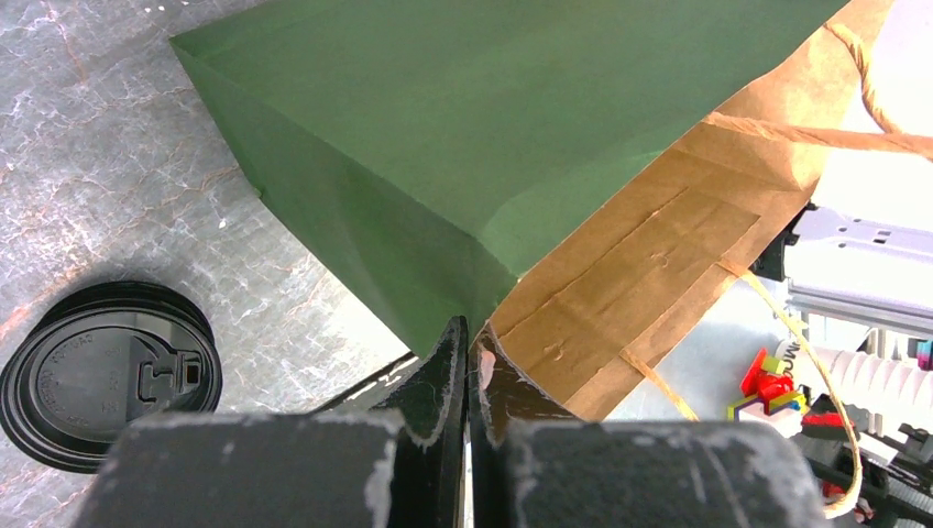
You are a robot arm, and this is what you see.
> Check whether the green paper bag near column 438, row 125 sits less than 5 inches away from the jaw tips. True or false?
true
